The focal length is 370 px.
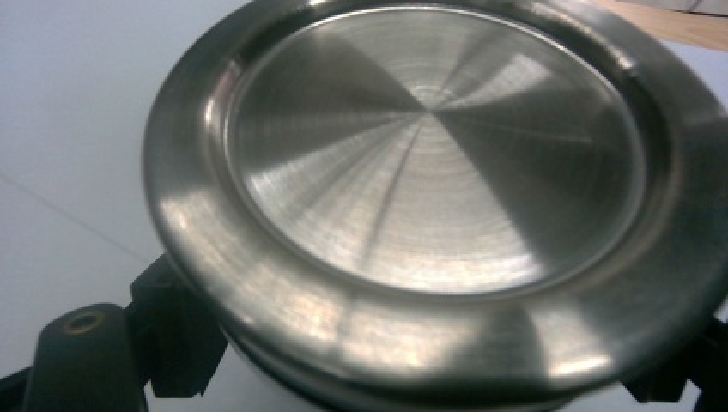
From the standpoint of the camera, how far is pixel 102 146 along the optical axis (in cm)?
21.4

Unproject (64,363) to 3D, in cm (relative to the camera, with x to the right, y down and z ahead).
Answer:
(-4.7, 2.5, 5.8)

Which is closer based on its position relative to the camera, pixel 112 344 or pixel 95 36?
pixel 112 344

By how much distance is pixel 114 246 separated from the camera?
0.572 feet

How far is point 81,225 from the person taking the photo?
182 millimetres

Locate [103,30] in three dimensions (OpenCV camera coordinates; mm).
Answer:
(-204, -138, 291)

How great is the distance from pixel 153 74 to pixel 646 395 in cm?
29.8

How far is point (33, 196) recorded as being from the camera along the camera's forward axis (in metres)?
0.19

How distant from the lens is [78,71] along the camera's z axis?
0.26 metres

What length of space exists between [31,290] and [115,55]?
0.18 m

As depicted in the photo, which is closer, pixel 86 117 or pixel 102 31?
pixel 86 117

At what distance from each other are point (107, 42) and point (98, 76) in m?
0.05

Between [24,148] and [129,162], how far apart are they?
0.07 meters

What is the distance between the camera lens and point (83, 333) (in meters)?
0.06

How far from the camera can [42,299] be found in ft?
0.52

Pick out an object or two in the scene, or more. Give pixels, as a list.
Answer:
- brushed lid (430, 146)

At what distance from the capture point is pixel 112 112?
0.758 ft

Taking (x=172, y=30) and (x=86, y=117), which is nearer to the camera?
(x=86, y=117)
